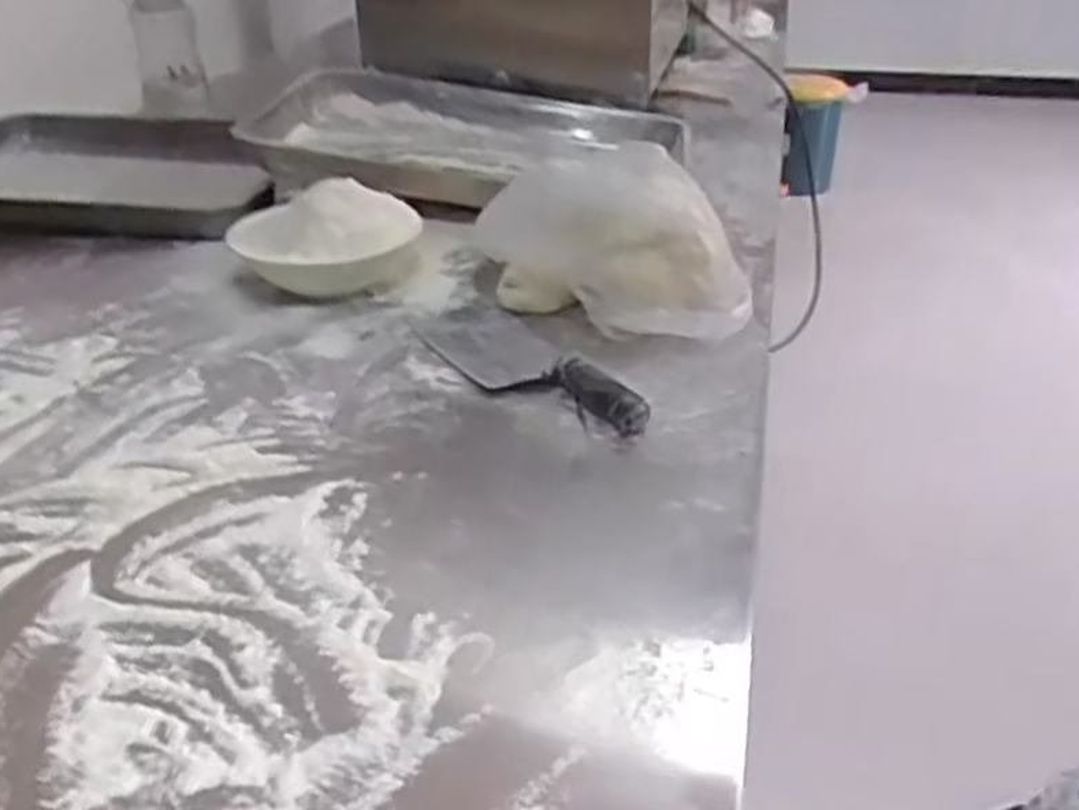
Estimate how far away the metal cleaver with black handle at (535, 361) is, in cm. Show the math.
Edges: (435, 315), (637, 436)
Physical size ≈ 17.8 cm
Size in pixels = √((637 - 435)² + (436 - 315)²) = 235 px
Focal length ≈ 1040 px
Distance = focal length · physical size / size in pixels = 1040 · 17.8 / 235 = 78.8 cm
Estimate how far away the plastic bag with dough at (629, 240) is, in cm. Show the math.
Edges: (472, 240), (729, 242)
Physical size ≈ 20.6 cm
Size in pixels = √((729 - 472)² + (242 - 240)²) = 257 px
Distance = focal length · physical size / size in pixels = 1040 · 20.6 / 257 = 83.4 cm
